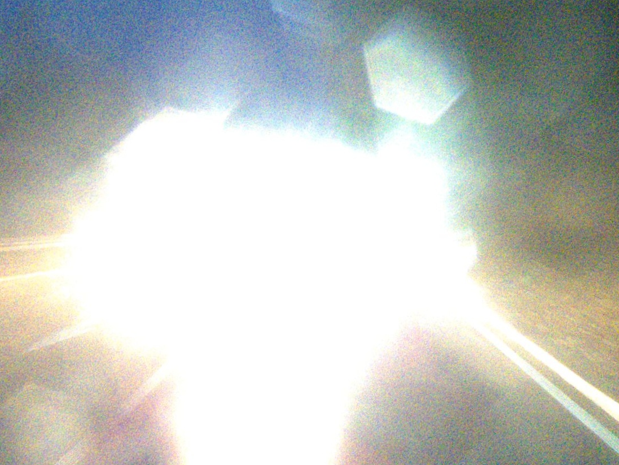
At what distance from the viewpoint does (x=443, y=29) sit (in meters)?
31.3

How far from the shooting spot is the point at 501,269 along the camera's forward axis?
1740cm

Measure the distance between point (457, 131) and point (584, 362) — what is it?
115 ft

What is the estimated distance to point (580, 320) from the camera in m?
11.5

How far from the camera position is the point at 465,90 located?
37164 millimetres

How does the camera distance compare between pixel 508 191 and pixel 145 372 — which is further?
pixel 508 191

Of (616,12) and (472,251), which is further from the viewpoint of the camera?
(472,251)

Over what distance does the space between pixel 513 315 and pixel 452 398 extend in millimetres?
5301

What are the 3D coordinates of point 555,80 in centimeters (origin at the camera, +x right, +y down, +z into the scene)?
(828, -486, 3009)

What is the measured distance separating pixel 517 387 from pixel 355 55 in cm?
4244

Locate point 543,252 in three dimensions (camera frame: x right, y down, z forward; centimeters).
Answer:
(395, 33, 1518)

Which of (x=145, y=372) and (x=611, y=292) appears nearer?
(x=145, y=372)

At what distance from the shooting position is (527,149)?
2942cm

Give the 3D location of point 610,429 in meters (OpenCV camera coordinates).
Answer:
(2.16, 1.34, 6.46)

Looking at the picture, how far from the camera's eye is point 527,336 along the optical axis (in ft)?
34.1

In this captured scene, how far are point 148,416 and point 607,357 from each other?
461 cm

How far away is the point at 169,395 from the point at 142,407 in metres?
0.48

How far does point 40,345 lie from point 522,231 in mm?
11576

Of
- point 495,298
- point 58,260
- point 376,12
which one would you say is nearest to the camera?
point 495,298

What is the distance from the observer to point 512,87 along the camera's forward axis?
101ft

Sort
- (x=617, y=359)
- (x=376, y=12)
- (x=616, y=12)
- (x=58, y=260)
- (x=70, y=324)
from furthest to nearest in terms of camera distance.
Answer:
(x=376, y=12) → (x=58, y=260) → (x=616, y=12) → (x=70, y=324) → (x=617, y=359)

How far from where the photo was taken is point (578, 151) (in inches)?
829

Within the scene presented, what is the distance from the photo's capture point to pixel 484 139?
36874 millimetres
